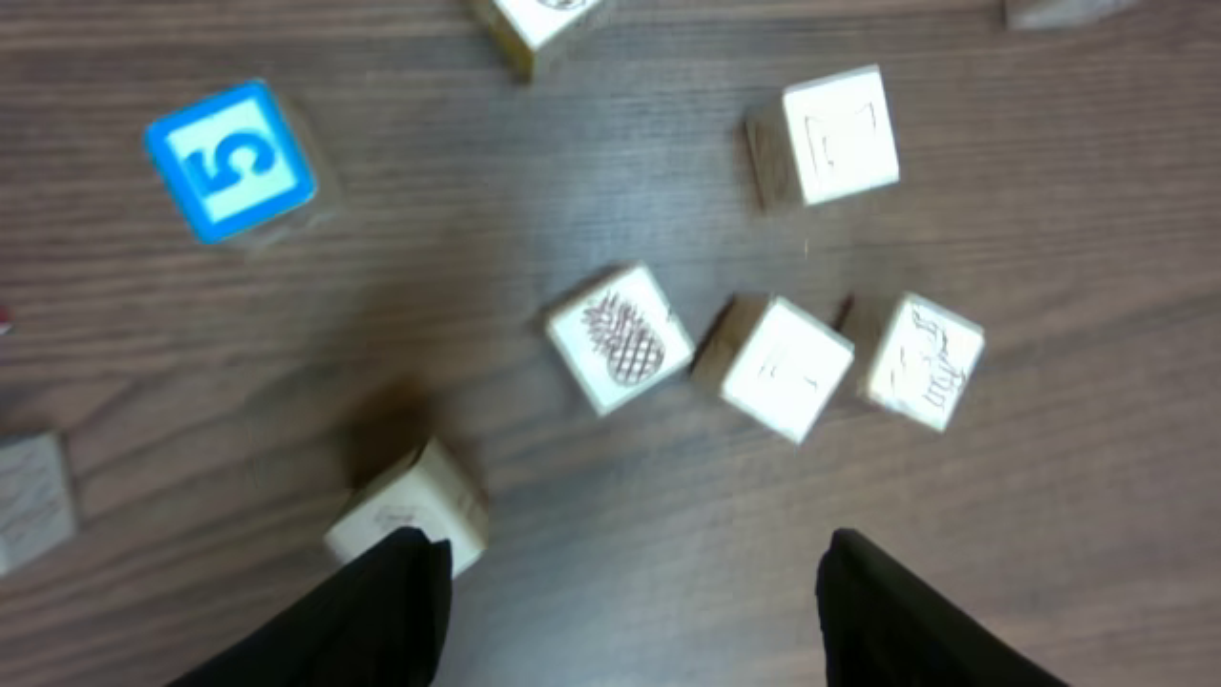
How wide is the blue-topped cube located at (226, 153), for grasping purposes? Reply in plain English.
The width of the blue-topped cube located at (226, 153) is 1.2 inches.
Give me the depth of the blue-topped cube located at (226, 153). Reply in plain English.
Along the camera's viewing axis, the blue-topped cube located at (226, 153) is 5.7 inches out.
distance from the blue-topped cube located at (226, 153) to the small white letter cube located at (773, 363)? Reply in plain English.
The actual distance between the blue-topped cube located at (226, 153) and the small white letter cube located at (773, 363) is close to 5.8 inches.
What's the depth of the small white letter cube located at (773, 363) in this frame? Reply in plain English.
The small white letter cube located at (773, 363) sits 6.8 inches from the camera.
